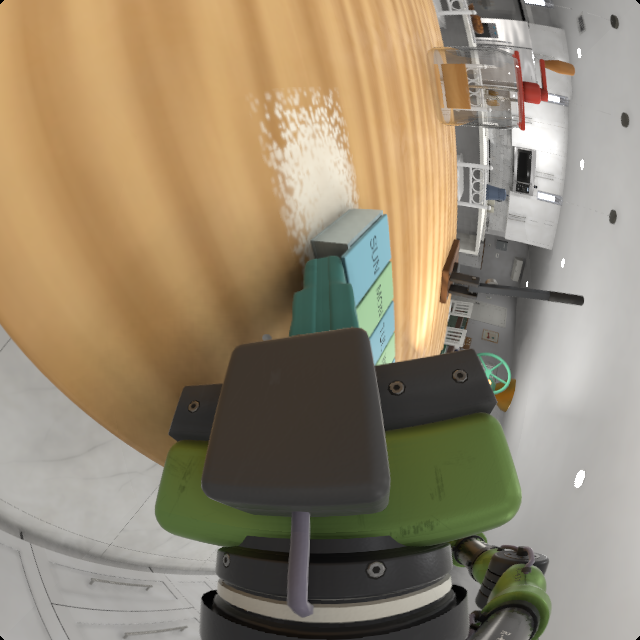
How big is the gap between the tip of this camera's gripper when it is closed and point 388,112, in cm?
19.0

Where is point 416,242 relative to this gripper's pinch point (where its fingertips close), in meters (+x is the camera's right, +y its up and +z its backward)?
(0.129, 0.082, -0.192)

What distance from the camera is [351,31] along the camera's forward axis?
0.124 meters

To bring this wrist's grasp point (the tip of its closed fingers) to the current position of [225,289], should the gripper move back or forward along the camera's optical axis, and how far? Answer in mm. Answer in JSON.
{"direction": "back", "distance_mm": 41}

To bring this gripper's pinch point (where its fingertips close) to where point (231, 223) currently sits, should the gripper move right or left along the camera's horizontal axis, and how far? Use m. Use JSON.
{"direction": "left", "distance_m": 0.042}

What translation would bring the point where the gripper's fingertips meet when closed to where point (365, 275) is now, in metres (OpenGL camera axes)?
(0.024, 0.003, -0.006)

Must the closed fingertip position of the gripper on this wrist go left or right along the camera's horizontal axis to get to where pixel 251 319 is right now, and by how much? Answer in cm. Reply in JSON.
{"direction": "left", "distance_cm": 3.9}

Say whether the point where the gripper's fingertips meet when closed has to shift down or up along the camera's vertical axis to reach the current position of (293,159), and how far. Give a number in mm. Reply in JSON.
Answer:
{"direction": "up", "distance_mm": 60}

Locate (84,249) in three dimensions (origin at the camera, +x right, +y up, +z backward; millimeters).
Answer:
(-74, 22, -61)

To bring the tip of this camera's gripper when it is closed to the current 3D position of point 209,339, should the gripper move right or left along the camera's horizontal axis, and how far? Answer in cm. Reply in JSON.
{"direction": "left", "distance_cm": 5.3}

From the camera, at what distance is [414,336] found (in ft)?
1.535

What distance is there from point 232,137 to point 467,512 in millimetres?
146

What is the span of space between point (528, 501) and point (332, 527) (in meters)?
3.539

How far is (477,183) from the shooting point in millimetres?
2141

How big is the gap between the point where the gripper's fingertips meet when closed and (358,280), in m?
0.018

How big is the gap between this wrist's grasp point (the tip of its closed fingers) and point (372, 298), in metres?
0.041

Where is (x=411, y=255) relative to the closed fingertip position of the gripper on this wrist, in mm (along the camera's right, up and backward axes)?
(118, 61, -183)

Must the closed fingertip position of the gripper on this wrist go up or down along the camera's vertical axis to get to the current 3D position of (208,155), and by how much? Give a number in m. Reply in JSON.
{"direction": "up", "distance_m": 0.041}

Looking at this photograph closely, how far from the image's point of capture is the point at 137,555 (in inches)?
34.40

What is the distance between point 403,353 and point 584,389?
9.133 feet
